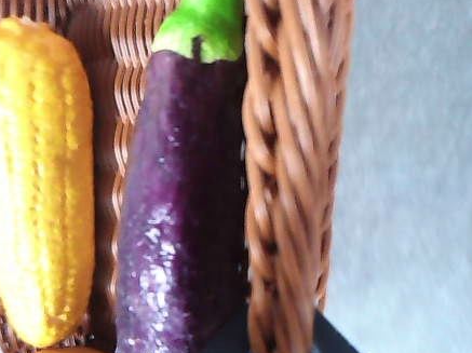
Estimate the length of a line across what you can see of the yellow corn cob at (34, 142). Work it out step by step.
Real size ≈ 12.6 cm
Edge pixels: (20, 19), (58, 340)
Apparent size = √((58 - 20)² + (340 - 19)²) = 323 px
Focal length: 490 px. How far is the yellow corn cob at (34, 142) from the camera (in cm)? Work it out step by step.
Depth = focal length · real size / apparent size = 490 · 12.6 / 323 = 19.1 cm
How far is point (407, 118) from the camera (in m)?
0.27
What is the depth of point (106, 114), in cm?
19.8
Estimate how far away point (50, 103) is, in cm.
18.2
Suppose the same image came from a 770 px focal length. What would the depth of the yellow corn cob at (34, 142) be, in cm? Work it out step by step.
Depth = focal length · real size / apparent size = 770 · 12.6 / 323 = 30.0 cm
